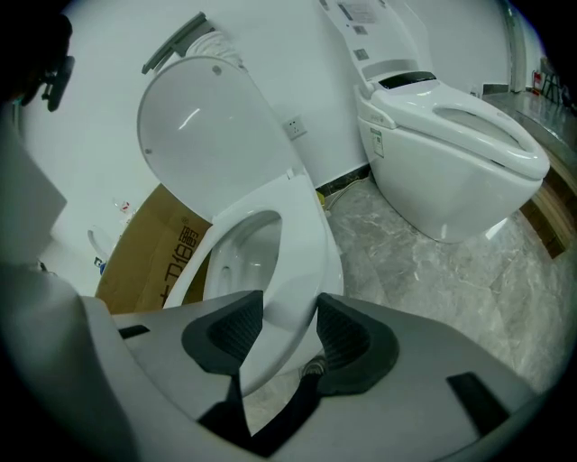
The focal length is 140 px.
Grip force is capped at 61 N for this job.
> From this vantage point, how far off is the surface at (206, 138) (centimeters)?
about 25.2 cm
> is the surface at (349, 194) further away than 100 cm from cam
no
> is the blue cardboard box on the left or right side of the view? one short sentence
The cardboard box is on the left, but it's brown, not blue.
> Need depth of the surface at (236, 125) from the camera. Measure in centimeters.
about 24.4 cm
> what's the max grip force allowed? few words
61 N
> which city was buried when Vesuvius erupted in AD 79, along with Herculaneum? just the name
Pompeii
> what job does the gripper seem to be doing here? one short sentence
It seems to be raising or lowering a toilet seat.
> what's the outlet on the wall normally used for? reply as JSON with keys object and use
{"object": "wall outlet", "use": "supplying electrical power to plugged-in devices"}
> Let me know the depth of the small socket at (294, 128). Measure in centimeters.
about 51.9 cm
